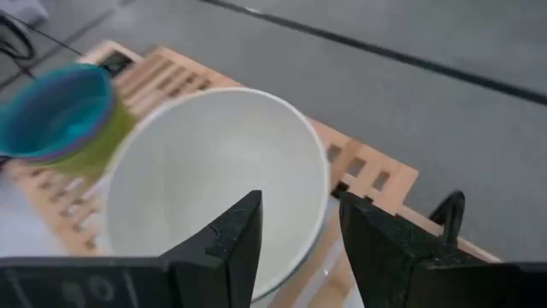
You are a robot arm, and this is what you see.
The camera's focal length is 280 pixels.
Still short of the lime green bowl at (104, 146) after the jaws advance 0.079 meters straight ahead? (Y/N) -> Y
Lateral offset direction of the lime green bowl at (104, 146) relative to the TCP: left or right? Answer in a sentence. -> Aligning the TCP with the lime green bowl at (104, 146) requires a shift to the left.
